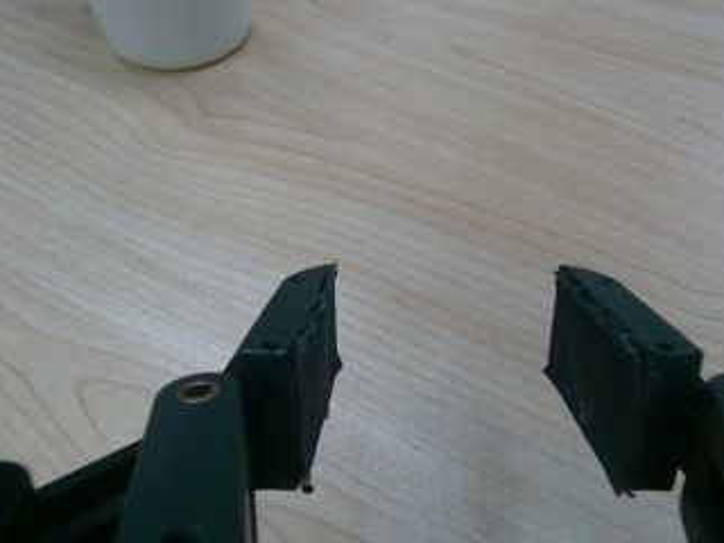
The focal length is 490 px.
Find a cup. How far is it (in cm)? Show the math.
Location: (170, 35)
Edges: (105, 35), (245, 35)
Size in pixels = 245 − 105 = 140 px
Physical size ≈ 6.4 cm
Distance from the camera = focal length × physical size / size in pixels = 490 × 6.4 / 140 = 22.4 cm
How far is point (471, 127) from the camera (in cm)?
21.9
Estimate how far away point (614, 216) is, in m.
0.189
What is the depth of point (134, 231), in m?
0.179
